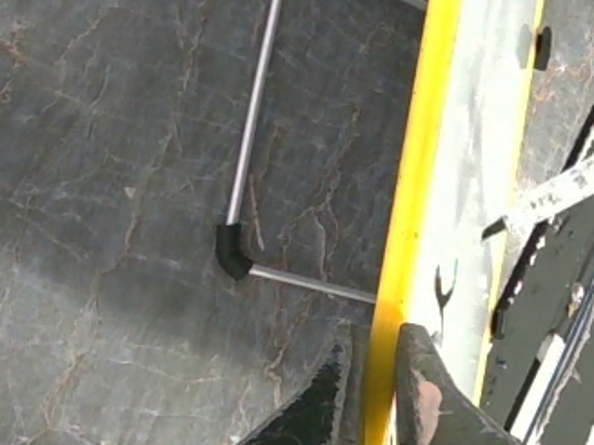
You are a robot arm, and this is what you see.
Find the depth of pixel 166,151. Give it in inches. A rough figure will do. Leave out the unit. 13
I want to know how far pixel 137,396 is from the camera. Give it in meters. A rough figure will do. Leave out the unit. 0.33
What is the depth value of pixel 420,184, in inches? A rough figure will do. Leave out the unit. 6
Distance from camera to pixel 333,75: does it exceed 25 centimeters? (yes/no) yes
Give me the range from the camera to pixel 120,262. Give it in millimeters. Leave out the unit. 331
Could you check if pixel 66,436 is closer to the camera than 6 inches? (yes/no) no
